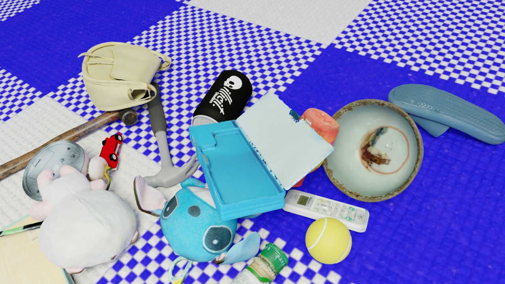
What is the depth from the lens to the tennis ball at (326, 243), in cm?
52.1
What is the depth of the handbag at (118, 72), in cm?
80.2
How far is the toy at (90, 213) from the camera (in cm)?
56.0
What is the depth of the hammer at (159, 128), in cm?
74.7
